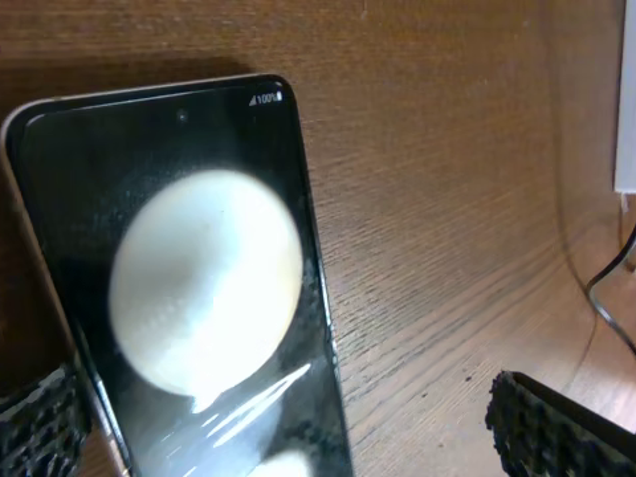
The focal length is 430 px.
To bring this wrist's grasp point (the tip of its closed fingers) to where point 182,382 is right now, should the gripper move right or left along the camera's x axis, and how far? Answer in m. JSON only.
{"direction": "left", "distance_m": 0.027}

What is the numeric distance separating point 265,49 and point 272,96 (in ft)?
0.075

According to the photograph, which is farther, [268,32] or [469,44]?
[469,44]

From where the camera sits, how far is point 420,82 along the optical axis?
0.554 feet

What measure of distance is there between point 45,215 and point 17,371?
0.038 m

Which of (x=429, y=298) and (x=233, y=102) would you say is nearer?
(x=233, y=102)

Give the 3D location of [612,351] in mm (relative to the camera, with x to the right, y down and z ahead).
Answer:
(272, 105, 407)

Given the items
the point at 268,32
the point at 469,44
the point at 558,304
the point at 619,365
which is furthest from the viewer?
the point at 619,365

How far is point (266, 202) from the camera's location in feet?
0.359

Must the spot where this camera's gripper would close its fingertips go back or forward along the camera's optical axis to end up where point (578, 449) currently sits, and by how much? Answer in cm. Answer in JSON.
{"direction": "back", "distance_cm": 2.2}

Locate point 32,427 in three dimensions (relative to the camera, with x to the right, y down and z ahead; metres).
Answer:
(-0.050, 0.033, 0.073)

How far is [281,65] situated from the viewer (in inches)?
4.92

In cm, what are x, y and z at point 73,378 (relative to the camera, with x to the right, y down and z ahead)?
(-5.1, 2.9, 8.6)

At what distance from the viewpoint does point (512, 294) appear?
0.807 feet

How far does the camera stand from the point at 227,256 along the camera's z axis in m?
0.103

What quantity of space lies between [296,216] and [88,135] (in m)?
0.054

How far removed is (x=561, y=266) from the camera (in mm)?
291

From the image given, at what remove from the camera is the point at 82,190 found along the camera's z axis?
81mm

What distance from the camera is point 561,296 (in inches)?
11.70

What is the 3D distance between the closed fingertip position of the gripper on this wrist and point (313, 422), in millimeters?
44

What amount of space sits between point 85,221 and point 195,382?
4.6cm

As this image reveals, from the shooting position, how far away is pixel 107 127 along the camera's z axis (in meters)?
0.082

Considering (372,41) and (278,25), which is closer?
(278,25)

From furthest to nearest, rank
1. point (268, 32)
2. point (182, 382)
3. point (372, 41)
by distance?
1. point (372, 41)
2. point (268, 32)
3. point (182, 382)

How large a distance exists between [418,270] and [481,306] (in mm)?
62

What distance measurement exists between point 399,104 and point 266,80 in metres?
0.072

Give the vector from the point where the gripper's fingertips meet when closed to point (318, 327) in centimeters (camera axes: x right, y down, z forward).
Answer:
(0.5, -0.7, 3.3)
